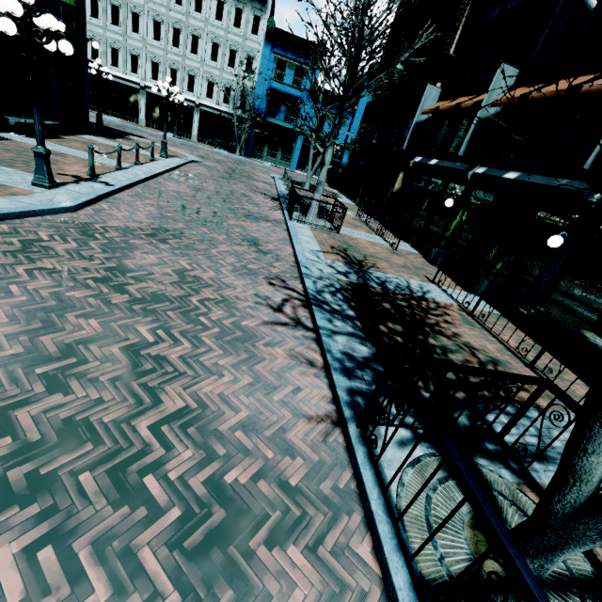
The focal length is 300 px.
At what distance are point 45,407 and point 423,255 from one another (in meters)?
12.9

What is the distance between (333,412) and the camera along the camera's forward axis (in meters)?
3.70

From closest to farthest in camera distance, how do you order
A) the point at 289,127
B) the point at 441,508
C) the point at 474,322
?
the point at 441,508
the point at 474,322
the point at 289,127

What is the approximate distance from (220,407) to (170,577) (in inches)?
57.3

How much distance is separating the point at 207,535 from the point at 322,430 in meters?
1.52

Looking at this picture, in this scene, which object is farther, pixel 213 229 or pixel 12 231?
pixel 213 229

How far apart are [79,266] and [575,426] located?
254 inches

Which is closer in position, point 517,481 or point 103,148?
point 517,481

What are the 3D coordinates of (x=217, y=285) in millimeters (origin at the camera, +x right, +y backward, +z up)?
(-1581, -5715, 295)

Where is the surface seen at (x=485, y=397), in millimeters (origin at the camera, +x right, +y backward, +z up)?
(2895, -4715, -1510)

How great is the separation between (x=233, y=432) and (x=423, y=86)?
63.7 ft

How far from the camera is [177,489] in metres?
2.48

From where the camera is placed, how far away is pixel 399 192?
16812 millimetres

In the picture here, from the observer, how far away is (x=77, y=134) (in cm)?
1519

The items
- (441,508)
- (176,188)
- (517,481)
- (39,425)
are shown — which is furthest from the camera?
(176,188)

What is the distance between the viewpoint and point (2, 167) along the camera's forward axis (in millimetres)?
7672

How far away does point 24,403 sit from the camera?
2742 millimetres

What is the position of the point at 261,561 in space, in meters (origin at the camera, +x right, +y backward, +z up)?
(-0.29, -2.22, -1.92)

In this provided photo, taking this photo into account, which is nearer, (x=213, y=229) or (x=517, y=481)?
(x=517, y=481)

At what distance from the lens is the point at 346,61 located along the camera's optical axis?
10773 mm

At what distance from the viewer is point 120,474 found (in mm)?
2457

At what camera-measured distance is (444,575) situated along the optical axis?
233 cm

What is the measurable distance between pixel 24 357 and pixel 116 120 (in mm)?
31797
